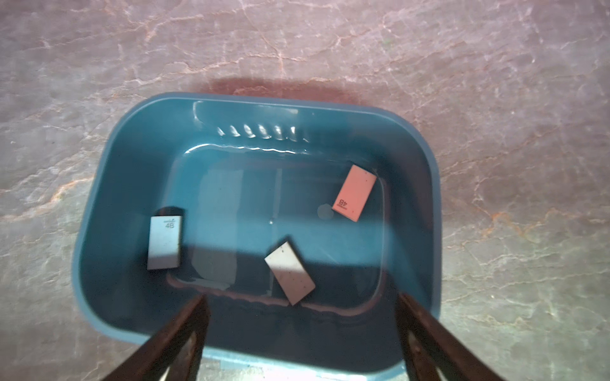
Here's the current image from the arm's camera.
Prompt: Would the gripper still be short of the pale grey eraser at (x=164, y=241) after advancing 200 millimeters in the direction it points? (Y/N)
Response: N

Prompt: I need the approach-axis distance from the fingertips to the speckled white eraser at (x=293, y=278). I need it in millimetres. A rough figure will do.
Response: 70 millimeters

Prompt: You're trying to reach the pink eraser at (x=359, y=183). Move left or right?
Response: right

Prompt: Find the left/right offset of the pale grey eraser at (x=164, y=241) relative to the tips of the gripper. I need it in millimetres. A rough figure will do.
Response: 127 millimeters left

Prompt: How far vertically does the pink eraser at (x=359, y=183) sit from the gripper's forward line, in the gripper's own frame in millimetres? A rough figure will do.
Response: 2 millimeters up

Prompt: how far left or right do the fingers have to go to be in line with the speckled white eraser at (x=293, y=278)
I need it in millimetres. A rough figure will do.
Response: 8 millimeters left

